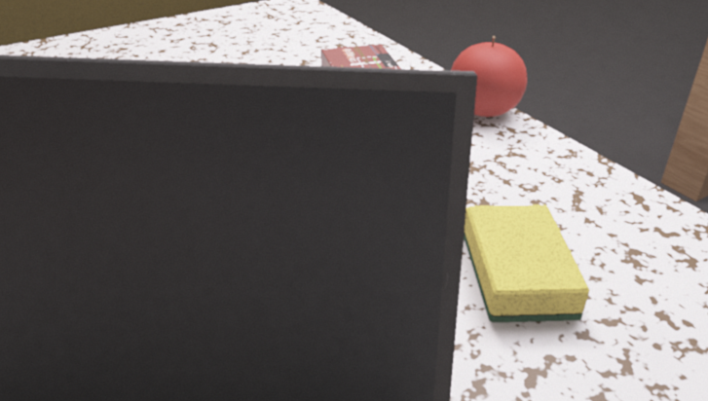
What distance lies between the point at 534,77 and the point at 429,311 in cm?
257.2

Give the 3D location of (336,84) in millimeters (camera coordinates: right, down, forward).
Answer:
(-8, -52, 301)

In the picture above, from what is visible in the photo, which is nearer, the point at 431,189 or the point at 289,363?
the point at 431,189

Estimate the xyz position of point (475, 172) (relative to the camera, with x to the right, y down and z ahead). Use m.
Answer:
(0.110, -0.025, 0.604)

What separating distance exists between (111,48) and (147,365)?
1.906 ft

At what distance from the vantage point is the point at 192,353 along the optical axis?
346 millimetres

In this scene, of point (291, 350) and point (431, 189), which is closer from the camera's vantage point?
point (431, 189)

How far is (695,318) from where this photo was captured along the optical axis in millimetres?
454

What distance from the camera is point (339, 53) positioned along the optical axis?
63.7 cm

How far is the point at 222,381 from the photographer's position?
0.35 meters

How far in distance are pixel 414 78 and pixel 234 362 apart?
17.1cm

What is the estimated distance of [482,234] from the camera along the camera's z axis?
1.580 ft

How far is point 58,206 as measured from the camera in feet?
1.06

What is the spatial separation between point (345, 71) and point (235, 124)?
5.6cm

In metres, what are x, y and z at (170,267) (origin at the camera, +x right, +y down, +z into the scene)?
(-0.090, 0.033, 0.331)

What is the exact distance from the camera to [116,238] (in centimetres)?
32.7

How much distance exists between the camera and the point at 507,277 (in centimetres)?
44.3

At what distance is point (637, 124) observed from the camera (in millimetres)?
2419

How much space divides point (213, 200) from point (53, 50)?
1.994ft

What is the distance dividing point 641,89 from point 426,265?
104.02 inches
